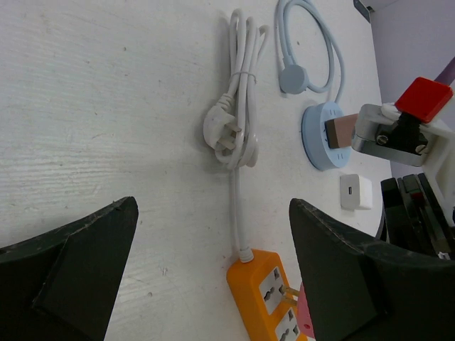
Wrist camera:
lateral correction for the small white charger at x=356, y=187:
221 mm to the right.
the round blue socket at x=324, y=158 approach depth from the fingertips:
182 mm.
sideways move to the round blue socket at x=324, y=158:
147 mm to the right.
the small white charger at x=356, y=187 z-depth:
450 mm.
